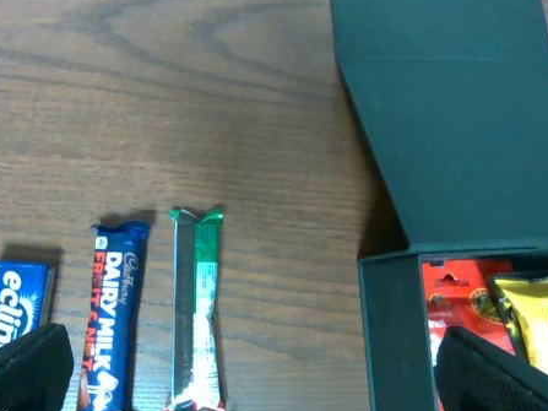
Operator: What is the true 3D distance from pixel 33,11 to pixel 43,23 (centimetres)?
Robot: ~1.3 cm
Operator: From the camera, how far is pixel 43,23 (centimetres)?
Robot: ~29.2 cm
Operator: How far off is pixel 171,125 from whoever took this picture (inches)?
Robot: ~11.6 in
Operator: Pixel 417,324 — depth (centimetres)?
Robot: ~22.2 cm
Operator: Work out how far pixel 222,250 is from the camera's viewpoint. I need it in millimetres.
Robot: ~285 mm
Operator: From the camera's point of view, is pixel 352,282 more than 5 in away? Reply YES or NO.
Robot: YES
